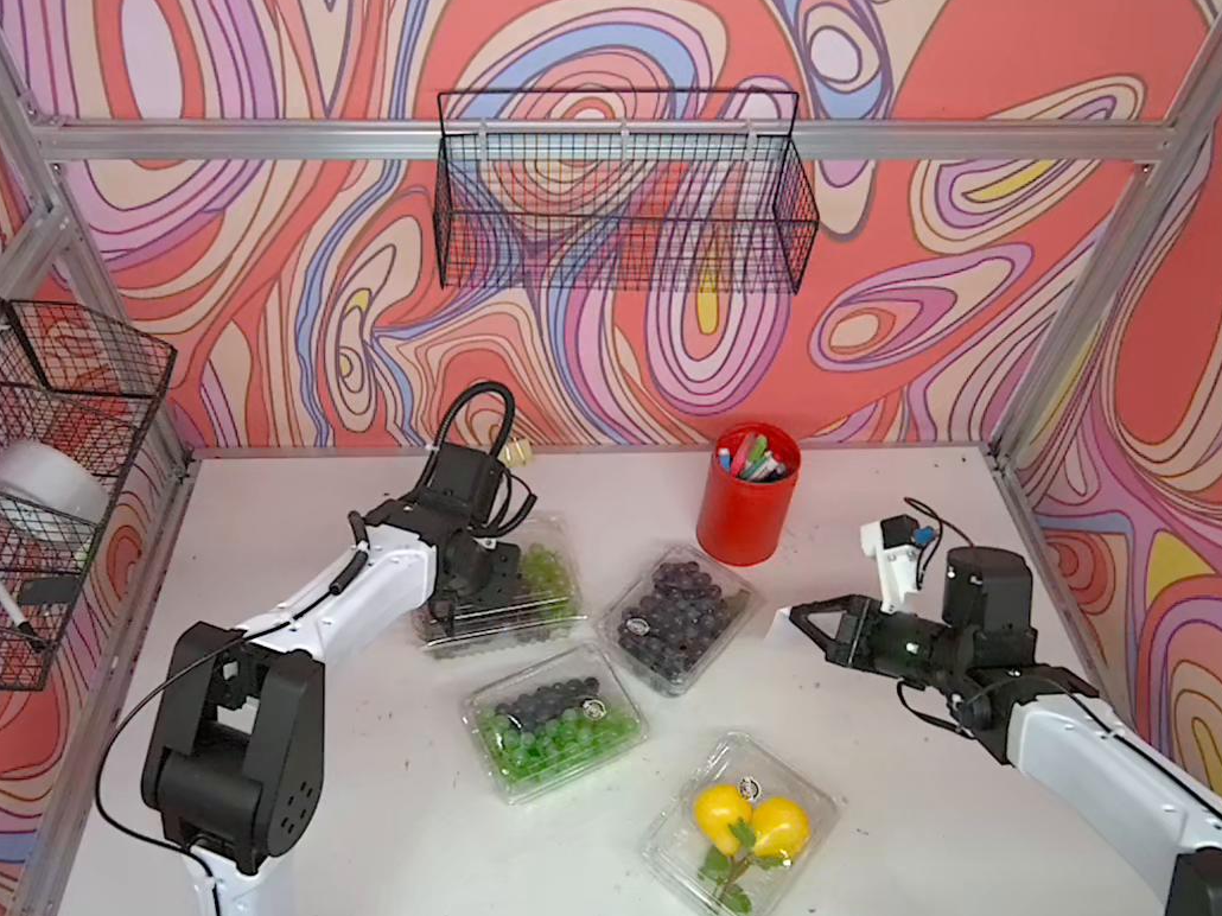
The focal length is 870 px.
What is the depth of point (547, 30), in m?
0.85
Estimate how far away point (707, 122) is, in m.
0.92
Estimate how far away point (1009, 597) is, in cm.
67.7
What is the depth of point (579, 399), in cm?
121.4
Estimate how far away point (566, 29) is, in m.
0.85
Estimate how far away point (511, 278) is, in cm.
107.4
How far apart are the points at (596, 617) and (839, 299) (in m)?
0.50
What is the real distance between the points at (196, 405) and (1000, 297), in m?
1.06
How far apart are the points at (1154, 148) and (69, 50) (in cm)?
111.5
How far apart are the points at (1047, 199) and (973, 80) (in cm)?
17.7
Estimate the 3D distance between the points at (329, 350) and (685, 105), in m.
0.53
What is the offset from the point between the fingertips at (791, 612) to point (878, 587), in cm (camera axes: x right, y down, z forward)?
5.6, -3.0, -8.2
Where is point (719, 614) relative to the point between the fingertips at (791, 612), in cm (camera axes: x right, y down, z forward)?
-4.9, 1.3, 12.4
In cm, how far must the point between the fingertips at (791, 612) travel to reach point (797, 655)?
17.5
